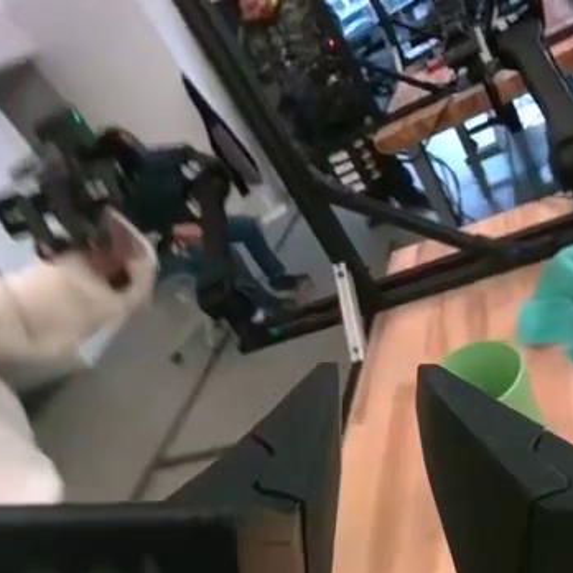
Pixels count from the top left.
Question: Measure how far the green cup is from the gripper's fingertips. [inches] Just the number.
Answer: 16.2

